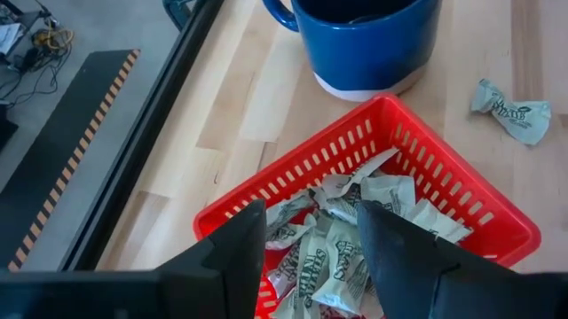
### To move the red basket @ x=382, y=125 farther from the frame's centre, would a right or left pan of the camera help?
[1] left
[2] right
1

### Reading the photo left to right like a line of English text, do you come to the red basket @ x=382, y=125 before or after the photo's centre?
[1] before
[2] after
2

